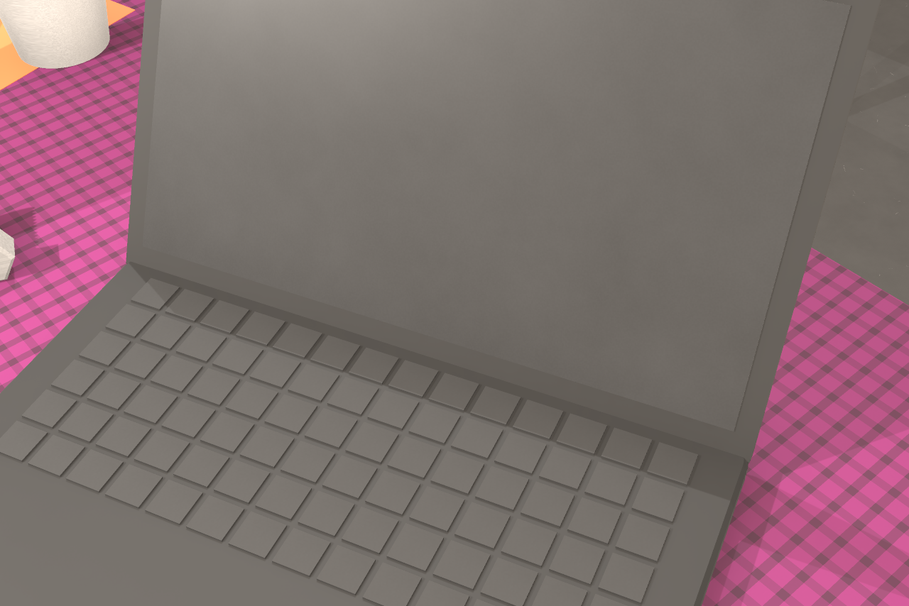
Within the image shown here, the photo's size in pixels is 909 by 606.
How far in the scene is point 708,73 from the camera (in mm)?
425

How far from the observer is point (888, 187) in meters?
1.61

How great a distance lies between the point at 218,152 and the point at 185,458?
0.460 feet

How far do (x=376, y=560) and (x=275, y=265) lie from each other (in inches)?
6.06

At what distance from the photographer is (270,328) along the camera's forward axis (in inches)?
20.28

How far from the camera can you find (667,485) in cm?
44.7

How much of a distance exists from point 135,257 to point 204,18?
121mm

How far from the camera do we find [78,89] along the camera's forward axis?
681mm

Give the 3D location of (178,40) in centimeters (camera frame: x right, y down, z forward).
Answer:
(-12.2, -11.6, 50.9)

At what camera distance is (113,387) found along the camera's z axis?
0.49m

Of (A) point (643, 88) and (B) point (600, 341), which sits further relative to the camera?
(B) point (600, 341)

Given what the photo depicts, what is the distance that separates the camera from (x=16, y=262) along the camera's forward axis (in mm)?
571

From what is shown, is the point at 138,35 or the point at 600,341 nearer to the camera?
the point at 600,341

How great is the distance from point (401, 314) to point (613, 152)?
0.12 metres

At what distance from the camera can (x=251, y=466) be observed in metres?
0.46

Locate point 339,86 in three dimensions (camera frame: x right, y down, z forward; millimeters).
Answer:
(-48, -91, 485)

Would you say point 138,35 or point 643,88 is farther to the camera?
point 138,35

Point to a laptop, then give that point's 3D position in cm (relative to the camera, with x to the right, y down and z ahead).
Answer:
(432, 304), at (-0.9, 0.1, 49.4)
